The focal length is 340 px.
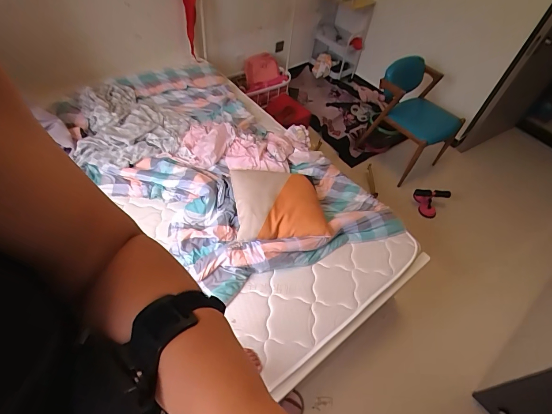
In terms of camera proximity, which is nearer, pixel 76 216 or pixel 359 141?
pixel 76 216

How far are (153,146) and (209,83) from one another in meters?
0.700

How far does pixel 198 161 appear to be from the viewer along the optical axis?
5.479 feet

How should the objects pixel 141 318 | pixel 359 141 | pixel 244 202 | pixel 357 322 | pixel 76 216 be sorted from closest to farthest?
pixel 141 318
pixel 76 216
pixel 357 322
pixel 244 202
pixel 359 141

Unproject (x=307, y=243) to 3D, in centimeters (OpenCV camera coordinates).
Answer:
(13.2, 15.4, 140.9)

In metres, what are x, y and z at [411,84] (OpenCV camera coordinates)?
(0.851, -0.768, 2.118)

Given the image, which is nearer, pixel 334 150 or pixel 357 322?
pixel 357 322

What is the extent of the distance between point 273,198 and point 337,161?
3.718ft

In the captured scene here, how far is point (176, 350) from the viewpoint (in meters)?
0.215

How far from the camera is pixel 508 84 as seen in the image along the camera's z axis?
2.037 metres

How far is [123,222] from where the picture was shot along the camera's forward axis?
0.296 m

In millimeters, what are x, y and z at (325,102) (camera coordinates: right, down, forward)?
(402, -845, 2736)

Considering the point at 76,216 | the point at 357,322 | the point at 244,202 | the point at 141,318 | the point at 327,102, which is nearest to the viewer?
the point at 141,318

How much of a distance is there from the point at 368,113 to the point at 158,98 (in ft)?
5.190

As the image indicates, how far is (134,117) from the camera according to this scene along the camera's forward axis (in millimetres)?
1816

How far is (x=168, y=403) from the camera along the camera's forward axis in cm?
21.8

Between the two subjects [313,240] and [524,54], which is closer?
[313,240]

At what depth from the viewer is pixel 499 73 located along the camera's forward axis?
203.0cm

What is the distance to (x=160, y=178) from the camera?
5.369 feet

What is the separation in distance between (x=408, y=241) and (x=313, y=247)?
48.1 centimetres

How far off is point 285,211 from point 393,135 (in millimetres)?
1205

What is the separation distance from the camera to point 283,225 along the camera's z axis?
1.412m

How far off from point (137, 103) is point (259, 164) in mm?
884
